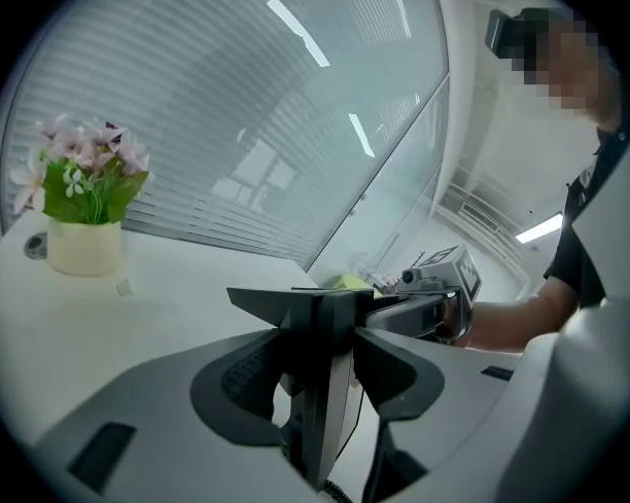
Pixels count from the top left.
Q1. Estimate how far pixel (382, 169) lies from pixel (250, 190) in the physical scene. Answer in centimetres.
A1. 64.3 cm

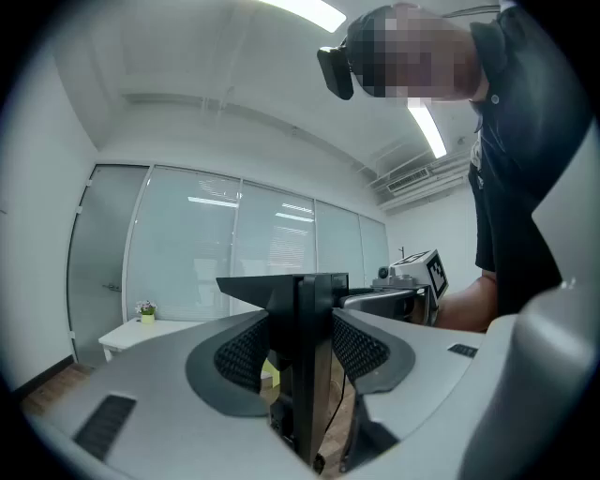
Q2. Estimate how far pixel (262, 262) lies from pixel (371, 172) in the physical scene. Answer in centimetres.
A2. 315.7 cm

